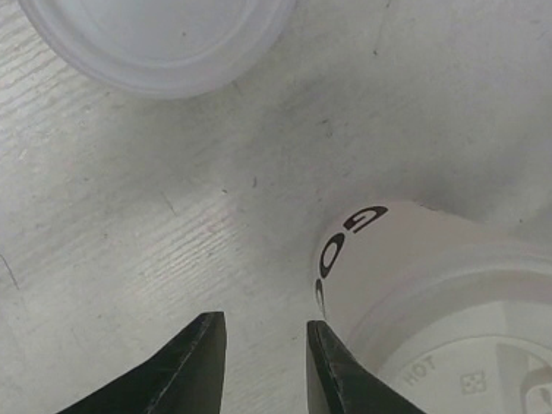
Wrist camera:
depth of the spot at pixel 135,180 22.8 centimetres
Compute the depth of the spot at pixel 204,388 in camera coordinates. 11.2 centimetres
Distance from camera: which is greater, the spot at pixel 521,53 or the spot at pixel 112,85? The spot at pixel 521,53
What depth would a depth sensor at the camera report for the spot at pixel 195,202? 23.5 centimetres
Is the spot at pixel 432,264 further away from the camera than the spot at pixel 371,60? No
Please give distance of the spot at pixel 195,202 from the spot at pixel 112,85. 5.7 centimetres
